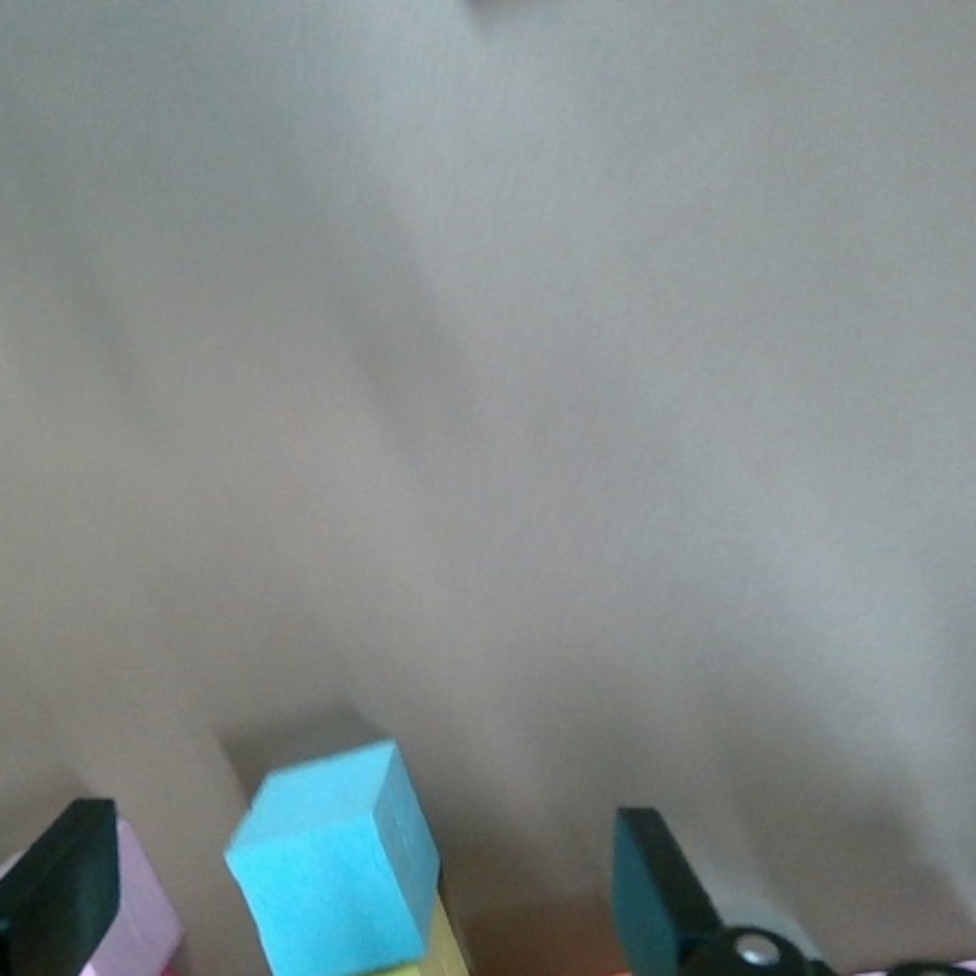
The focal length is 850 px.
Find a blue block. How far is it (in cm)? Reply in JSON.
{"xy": [334, 855], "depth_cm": 29.8}
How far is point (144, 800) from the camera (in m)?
0.371
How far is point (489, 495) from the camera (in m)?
0.332
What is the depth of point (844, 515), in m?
0.321
